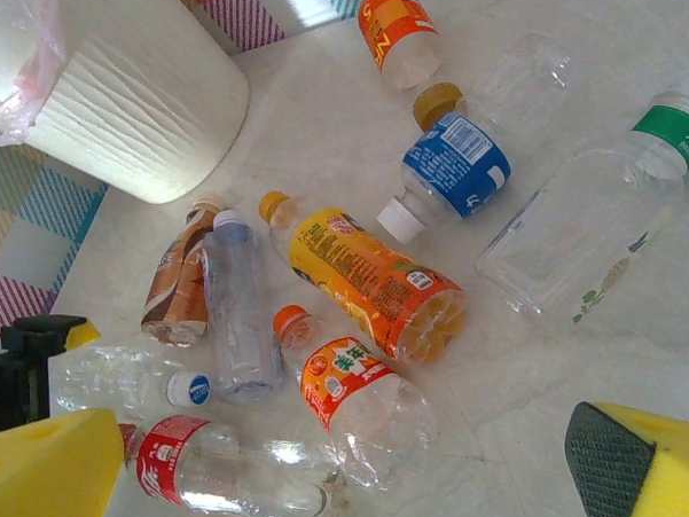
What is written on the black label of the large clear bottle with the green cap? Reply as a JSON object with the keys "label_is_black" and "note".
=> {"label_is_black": false, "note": "That large clear bottle has no black label; it is see-through with a small plant-like design on its side."}
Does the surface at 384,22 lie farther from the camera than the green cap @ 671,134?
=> yes
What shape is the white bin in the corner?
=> Round, like a tapered cylinder
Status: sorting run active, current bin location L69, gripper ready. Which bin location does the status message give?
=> The status message gives bin location L69.
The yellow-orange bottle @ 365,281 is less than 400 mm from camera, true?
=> yes
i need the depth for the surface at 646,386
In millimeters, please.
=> around 241 mm
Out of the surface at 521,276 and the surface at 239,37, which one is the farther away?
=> the surface at 239,37
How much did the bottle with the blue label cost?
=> The photo doesn't show what that bottle cost, so I can't tell.
